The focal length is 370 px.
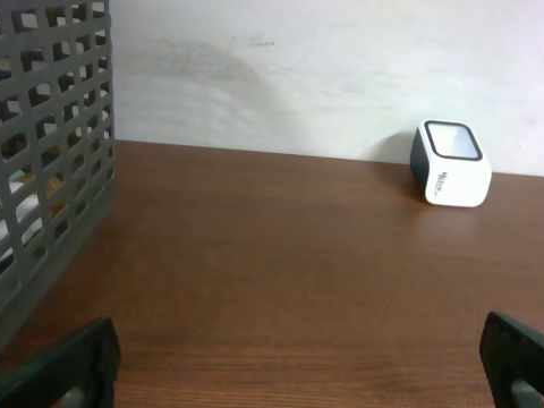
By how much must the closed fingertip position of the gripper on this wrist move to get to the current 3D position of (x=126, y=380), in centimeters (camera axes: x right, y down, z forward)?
(-10.9, 9.1, 17.2)

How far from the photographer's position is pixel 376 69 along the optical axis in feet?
1.82

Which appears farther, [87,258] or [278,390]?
[87,258]

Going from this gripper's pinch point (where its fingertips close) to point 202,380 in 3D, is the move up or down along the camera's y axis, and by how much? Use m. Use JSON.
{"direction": "down", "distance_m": 0.093}

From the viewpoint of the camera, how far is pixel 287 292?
0.35 meters

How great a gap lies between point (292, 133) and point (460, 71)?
28.1 cm

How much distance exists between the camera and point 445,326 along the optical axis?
320 millimetres

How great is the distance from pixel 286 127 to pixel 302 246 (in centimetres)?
26.8

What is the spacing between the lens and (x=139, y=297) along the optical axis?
33.5 cm

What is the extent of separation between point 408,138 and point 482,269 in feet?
0.93

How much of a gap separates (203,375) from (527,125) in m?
0.63

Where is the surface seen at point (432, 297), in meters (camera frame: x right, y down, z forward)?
(0.159, 0.093, 0.352)

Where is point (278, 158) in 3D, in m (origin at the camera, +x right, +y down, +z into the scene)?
(0.012, -0.076, 0.616)

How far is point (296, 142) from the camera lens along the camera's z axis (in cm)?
62.8

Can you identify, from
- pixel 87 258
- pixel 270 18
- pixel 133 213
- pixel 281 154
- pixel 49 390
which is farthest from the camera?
pixel 281 154

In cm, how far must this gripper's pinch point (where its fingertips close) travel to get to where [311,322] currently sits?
23.6

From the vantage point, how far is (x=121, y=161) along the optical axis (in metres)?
0.57

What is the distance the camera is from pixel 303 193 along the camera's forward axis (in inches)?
20.46

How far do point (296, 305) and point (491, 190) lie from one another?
0.42 m

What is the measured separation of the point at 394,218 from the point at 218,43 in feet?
1.19

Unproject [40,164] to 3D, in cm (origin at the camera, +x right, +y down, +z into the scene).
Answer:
(-17.3, -2.9, 28.9)

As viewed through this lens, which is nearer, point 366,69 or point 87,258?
point 87,258

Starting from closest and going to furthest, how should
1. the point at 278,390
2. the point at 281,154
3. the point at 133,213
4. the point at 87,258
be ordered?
the point at 278,390, the point at 87,258, the point at 133,213, the point at 281,154

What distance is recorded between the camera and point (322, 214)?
0.47 metres

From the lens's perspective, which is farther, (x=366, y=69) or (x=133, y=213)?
(x=366, y=69)

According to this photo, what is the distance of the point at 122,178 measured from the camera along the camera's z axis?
1.714 feet

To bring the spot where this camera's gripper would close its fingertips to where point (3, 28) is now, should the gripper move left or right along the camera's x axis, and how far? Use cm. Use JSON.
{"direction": "left", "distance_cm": 16.2}
